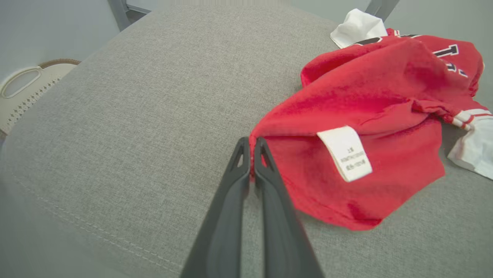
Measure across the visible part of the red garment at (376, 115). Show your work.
Physical size ≈ 16.6 cm
Opposite edges: (329, 53), (427, 184)
Size in the image = √((427 - 329)² + (184 - 53)²) = 164 px
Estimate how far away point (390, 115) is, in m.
0.177
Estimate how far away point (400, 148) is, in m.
0.188
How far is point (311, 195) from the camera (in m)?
0.160
